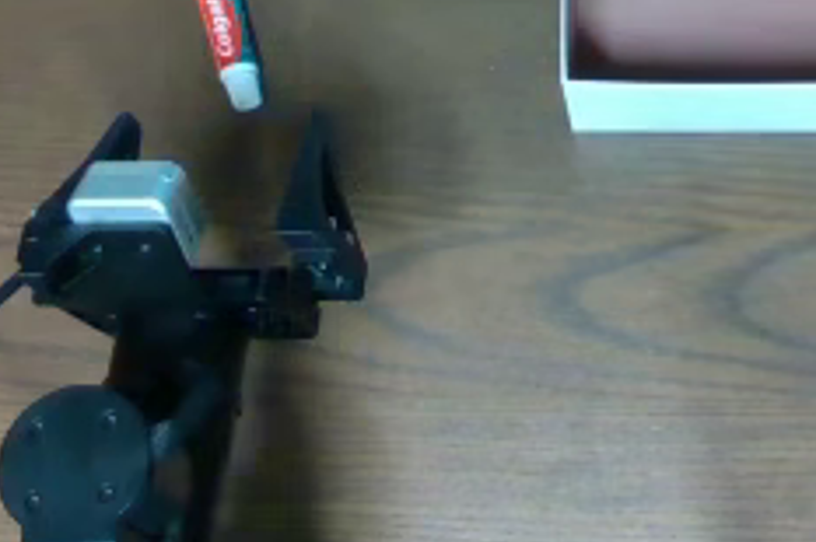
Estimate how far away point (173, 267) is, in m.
0.700
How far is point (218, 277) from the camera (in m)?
0.695
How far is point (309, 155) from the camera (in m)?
0.724
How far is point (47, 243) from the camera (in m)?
0.705
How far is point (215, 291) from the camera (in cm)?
68.5
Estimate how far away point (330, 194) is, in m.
0.747
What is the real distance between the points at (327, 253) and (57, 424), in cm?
14.4
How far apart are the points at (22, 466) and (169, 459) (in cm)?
5.4
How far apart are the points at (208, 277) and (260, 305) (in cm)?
2.6
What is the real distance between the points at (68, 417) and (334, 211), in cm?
17.4
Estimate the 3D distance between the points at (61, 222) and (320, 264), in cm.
11.7
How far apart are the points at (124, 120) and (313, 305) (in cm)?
12.8
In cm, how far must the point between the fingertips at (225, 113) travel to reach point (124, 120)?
4.7
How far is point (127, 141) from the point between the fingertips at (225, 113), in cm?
4.9
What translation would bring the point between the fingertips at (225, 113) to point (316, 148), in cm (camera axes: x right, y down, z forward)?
5.0, 1.4, -3.2
